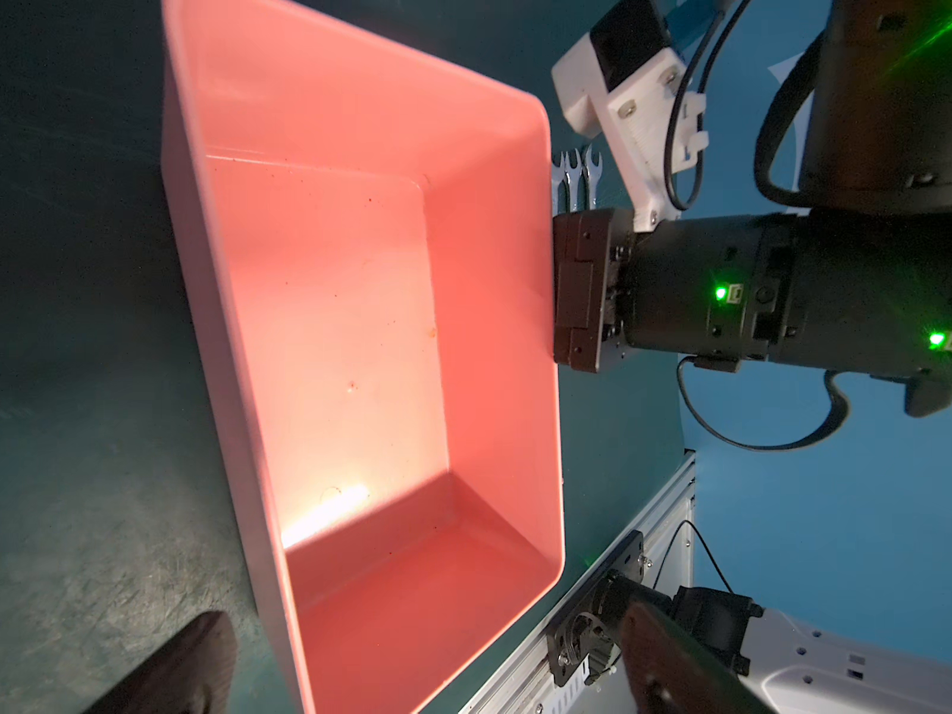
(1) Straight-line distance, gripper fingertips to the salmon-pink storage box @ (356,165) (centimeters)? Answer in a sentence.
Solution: Right now, the salmon-pink storage box is 19.0 centimeters from the gripper tips.
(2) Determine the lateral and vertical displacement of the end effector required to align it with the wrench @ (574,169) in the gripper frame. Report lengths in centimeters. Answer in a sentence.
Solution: In the wrist camera view, aligning the jaws with the wrench @ (574,169) takes a move of 12.0 centimeters right and 7.7 centimeters up.
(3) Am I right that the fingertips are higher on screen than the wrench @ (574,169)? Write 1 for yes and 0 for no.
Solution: 0.
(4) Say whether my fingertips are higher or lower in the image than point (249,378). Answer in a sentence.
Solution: In the image, the fingertips appear lower than point (249,378).
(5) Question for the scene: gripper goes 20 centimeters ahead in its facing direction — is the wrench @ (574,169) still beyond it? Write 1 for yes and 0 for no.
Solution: 1
